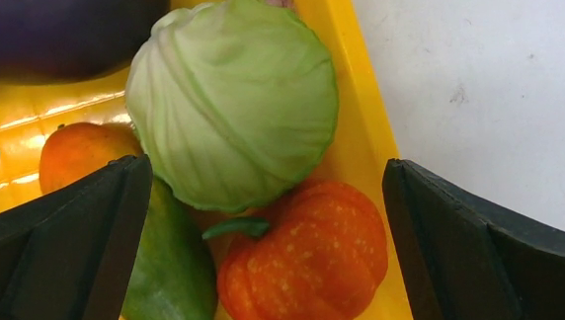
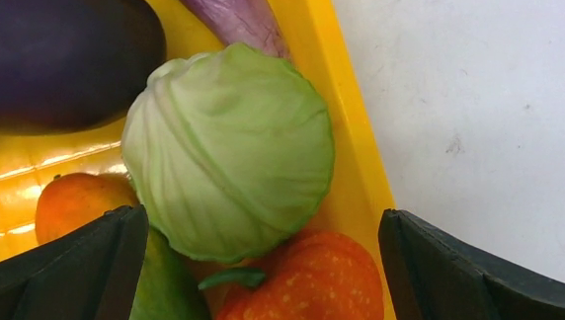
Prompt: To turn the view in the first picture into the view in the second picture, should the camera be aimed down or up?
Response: Up.

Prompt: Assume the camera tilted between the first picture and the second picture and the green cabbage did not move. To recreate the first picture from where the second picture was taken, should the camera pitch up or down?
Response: Down.

